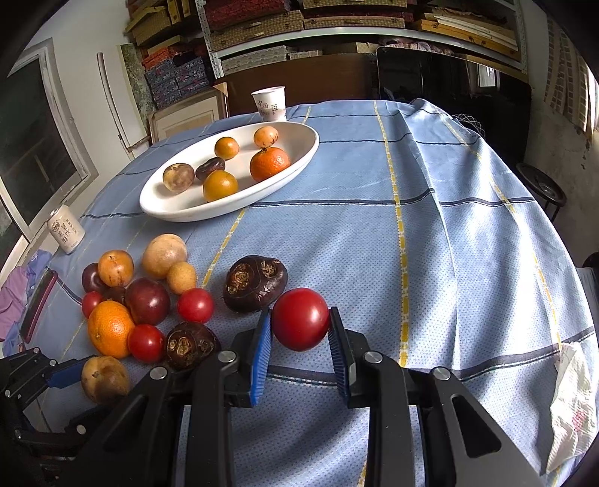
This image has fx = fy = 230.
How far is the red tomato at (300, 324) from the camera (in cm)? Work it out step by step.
True size ≈ 3.3 cm
Endpoints: (300, 287), (300, 351)
Size in pixels = 351 − 287 = 64 px
Depth = focal length × true size / size in pixels = 230 × 3.3 / 64 = 11.9 cm
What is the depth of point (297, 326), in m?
0.108
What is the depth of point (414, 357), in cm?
10.9
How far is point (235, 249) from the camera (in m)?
0.202
